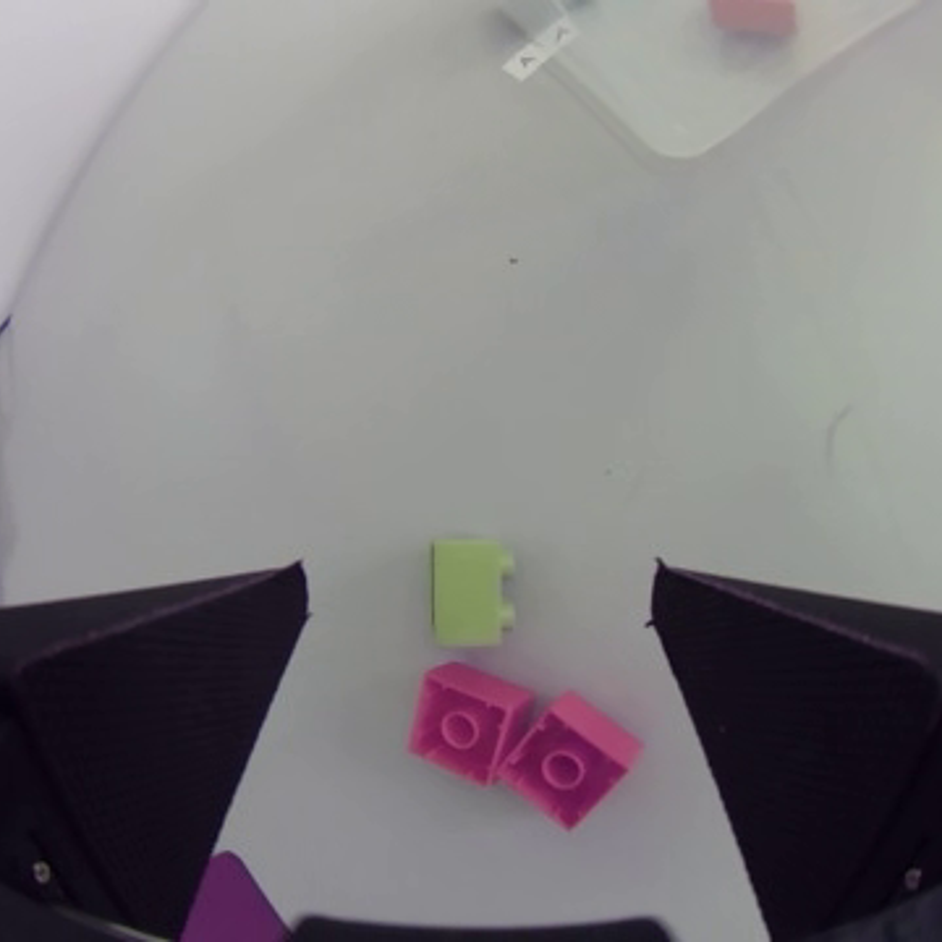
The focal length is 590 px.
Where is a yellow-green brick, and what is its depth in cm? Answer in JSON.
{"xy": [474, 590], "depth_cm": 16.5}
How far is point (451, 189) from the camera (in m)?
0.224
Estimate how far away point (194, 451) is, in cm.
28.0
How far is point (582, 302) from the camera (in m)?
0.192
